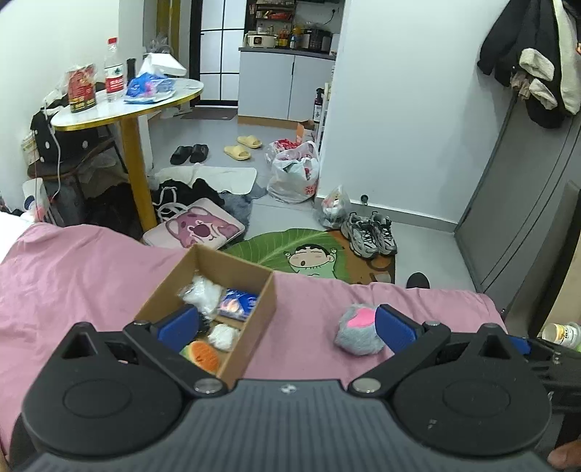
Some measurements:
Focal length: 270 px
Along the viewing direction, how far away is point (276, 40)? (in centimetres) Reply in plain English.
The estimated depth of point (276, 40) from the camera is 194.2 cm.
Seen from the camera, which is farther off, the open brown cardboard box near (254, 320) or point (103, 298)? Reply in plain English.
As for the open brown cardboard box near (254, 320) and point (103, 298), the farther away is point (103, 298).
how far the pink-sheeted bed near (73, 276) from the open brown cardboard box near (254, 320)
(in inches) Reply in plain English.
As the crow flies, the pink-sheeted bed near (73, 276) to the open brown cardboard box near (254, 320) is 17.2 in.
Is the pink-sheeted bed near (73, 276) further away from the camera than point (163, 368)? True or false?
true
